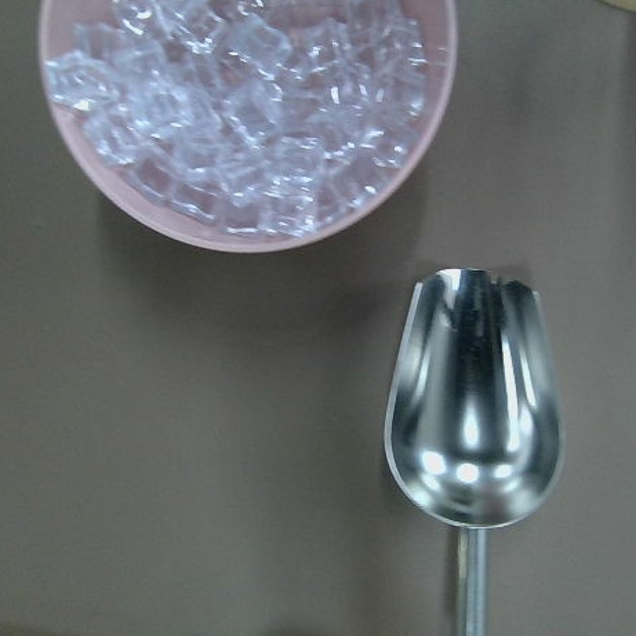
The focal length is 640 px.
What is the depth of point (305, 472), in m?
0.399
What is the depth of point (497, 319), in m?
0.373
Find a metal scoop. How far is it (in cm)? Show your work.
Pixel: (472, 420)
Edges: (388, 461), (558, 461)
Apparent size = 558 - 388 = 170 px
Real size: about 9.4 cm
Distance from the camera = focal length * real size / apparent size = 640 * 9.4 / 170 = 35.4 cm
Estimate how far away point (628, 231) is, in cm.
38.6
